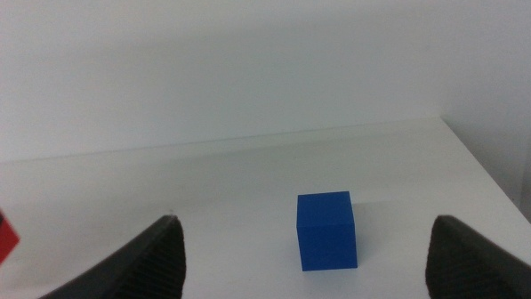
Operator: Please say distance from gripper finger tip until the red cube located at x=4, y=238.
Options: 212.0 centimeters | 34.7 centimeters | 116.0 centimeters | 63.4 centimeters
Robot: 34.7 centimeters
